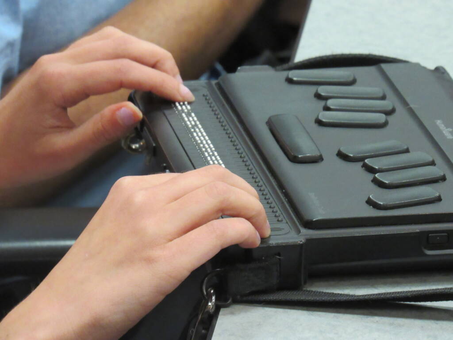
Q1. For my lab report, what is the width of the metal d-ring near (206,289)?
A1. 1.9 centimetres

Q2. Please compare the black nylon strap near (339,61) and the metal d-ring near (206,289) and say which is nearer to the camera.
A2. The metal d-ring

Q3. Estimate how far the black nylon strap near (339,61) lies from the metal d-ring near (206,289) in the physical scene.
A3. 21.9 centimetres

